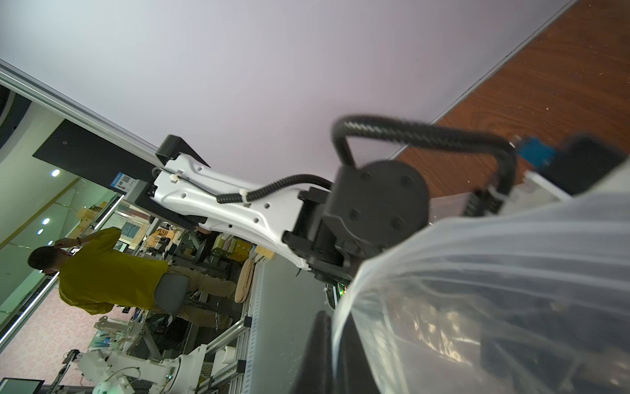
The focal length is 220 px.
**Need the closer of the spot at (329, 343) and the spot at (371, 49) to the camera.**
The spot at (329, 343).

**The spot at (464, 51) — depth in millimeters?**
Approximately 494 millimetres.

**Report the point-to-point distance between the spot at (329, 343) and the spot at (371, 49). In millimeters, please.**
Approximately 537 millimetres.

